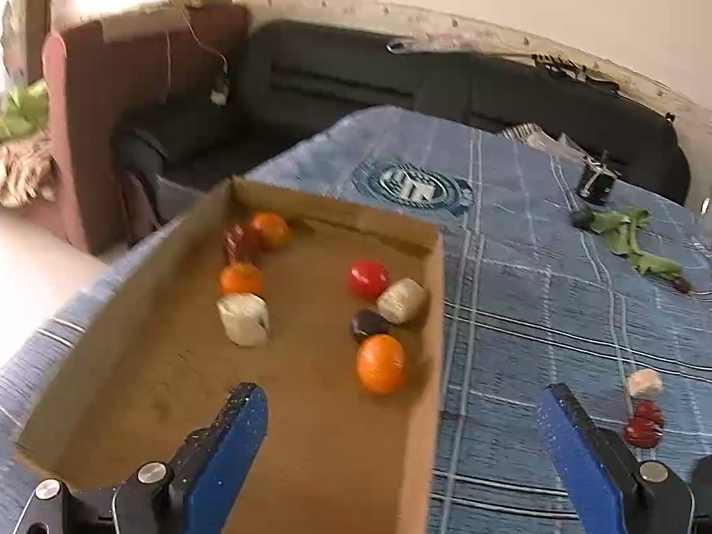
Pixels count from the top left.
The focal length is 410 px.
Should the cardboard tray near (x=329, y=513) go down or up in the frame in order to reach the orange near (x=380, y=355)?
up

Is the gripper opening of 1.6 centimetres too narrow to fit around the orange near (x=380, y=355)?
yes

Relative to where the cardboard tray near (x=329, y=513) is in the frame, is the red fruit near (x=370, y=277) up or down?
up

